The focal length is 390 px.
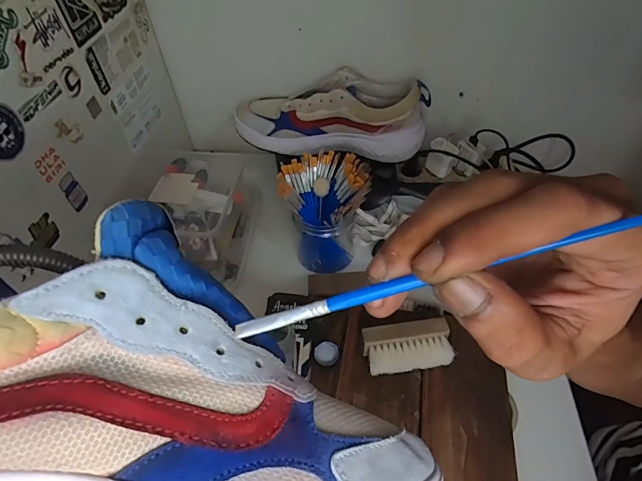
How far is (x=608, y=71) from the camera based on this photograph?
639 mm

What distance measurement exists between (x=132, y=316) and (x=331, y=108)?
0.48 m

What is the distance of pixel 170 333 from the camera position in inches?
5.96

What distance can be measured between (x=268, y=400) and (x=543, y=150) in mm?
723

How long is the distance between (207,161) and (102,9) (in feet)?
0.74

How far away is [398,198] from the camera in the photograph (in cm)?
66.5

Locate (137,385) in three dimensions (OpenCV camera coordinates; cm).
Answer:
(-6.6, 5.2, 14.1)

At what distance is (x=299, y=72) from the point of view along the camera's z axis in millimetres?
672

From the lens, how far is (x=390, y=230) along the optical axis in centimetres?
60.9

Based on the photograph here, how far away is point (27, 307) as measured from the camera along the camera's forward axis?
132mm

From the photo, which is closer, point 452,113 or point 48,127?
point 48,127

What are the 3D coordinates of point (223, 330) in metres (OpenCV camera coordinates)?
(-0.041, 0.038, 0.163)

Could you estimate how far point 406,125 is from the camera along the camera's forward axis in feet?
1.95

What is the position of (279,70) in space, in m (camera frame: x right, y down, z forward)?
(-0.072, -0.294, 0.674)

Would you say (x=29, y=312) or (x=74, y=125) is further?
(x=74, y=125)

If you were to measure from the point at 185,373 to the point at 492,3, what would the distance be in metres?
0.79

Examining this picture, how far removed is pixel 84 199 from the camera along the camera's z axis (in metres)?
0.48

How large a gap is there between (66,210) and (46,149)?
0.07 metres

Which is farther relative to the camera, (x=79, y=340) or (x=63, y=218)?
(x=63, y=218)

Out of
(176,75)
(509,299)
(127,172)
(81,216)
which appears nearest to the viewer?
(509,299)

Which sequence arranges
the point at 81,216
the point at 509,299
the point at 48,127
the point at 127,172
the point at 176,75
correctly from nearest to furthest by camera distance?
the point at 509,299 < the point at 48,127 < the point at 81,216 < the point at 127,172 < the point at 176,75

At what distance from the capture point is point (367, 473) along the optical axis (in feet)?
0.54

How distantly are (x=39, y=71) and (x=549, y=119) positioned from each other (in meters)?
0.80
